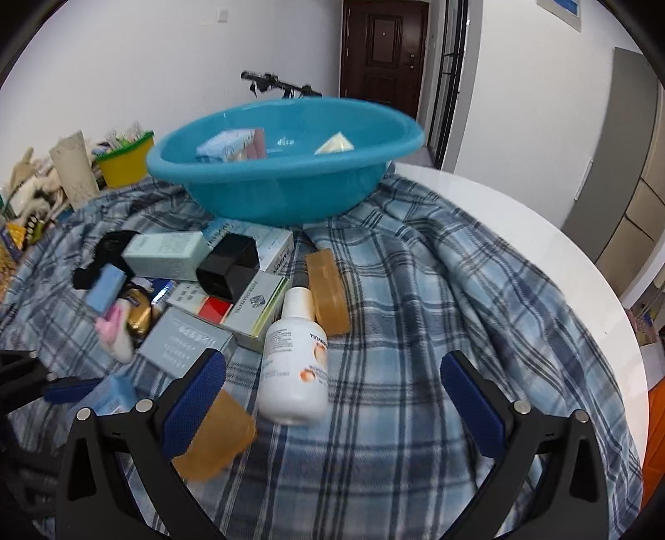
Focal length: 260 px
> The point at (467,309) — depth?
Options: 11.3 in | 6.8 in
6.8 in
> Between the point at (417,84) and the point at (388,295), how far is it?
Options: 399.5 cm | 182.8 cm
399.5 cm
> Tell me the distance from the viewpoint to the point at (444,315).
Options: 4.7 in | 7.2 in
7.2 in
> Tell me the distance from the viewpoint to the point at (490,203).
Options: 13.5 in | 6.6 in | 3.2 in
13.5 in
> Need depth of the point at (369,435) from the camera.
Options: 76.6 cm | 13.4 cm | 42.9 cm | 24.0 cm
13.4 cm
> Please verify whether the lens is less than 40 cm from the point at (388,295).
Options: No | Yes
Yes
